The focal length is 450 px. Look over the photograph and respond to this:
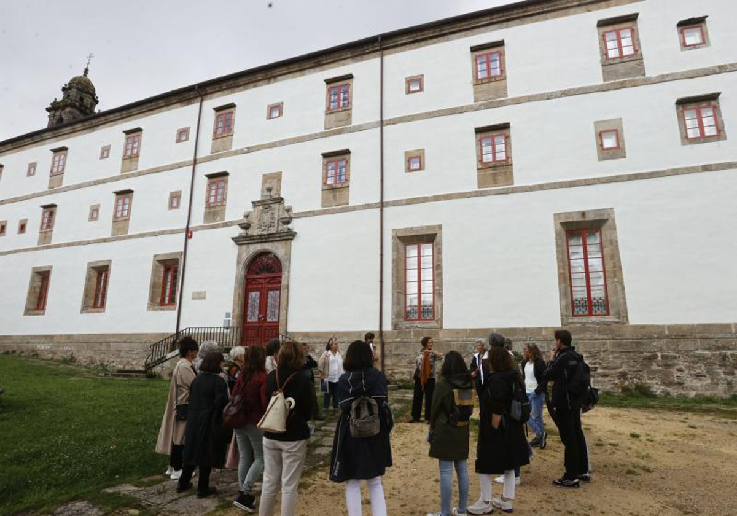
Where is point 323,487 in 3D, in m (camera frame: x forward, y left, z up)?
(5.23, 0.53, -2.67)

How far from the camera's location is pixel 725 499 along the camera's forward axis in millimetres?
4949

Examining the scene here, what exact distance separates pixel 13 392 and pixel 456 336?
1080 cm

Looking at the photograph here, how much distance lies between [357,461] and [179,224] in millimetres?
16096

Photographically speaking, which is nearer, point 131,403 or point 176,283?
point 131,403

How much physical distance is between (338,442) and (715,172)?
1247 cm

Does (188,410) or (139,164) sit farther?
(139,164)

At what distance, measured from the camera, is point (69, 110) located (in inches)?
1067

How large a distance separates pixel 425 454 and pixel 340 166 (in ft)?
36.5

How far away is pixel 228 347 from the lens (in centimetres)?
1499

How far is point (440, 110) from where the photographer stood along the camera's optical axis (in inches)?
578

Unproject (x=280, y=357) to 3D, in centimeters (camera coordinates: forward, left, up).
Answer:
(401, 79, -89)

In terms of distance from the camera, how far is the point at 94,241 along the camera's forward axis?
1923cm

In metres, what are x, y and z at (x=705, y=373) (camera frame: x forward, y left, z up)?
(10.65, -8.01, -2.75)

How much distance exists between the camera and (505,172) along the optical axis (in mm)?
13367

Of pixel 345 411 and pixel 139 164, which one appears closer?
pixel 345 411

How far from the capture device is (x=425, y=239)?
14.0m

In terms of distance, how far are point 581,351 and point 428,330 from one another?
4.05 metres

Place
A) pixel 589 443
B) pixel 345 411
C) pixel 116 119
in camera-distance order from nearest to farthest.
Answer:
pixel 345 411, pixel 589 443, pixel 116 119

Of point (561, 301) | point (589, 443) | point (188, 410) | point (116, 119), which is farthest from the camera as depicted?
point (116, 119)

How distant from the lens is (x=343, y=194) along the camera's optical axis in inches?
599

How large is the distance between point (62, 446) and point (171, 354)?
29.3 feet

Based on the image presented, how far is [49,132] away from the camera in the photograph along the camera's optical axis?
72.4ft
